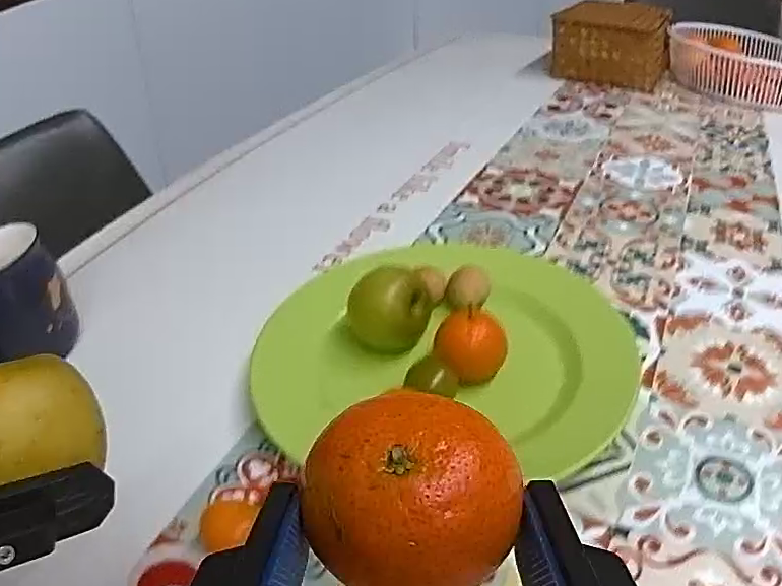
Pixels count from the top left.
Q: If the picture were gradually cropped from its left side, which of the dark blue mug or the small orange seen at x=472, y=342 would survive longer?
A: the small orange
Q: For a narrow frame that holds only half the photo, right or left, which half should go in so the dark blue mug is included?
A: left
